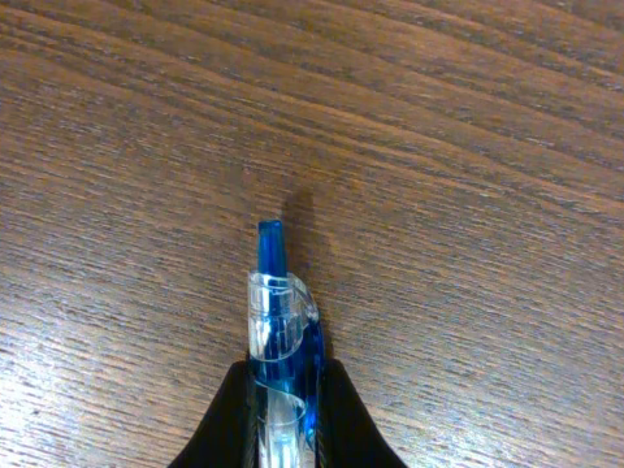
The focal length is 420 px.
Please tell me the depth of pixel (78, 258) as seen from the camera. Use millimeters.
93mm
Pixel (113, 163) — depth in millimeters?
89mm
How far off is pixel (156, 450) from whoever took this picture in millimeters?
104mm
I'd like the distance from the camera to pixel (446, 215). Use millimeters.
92mm
depth from camera for pixel (216, 303)
Use millimeters.
96mm
Please report the distance between the lens and pixel (137, 404). Use millimeters.
101mm
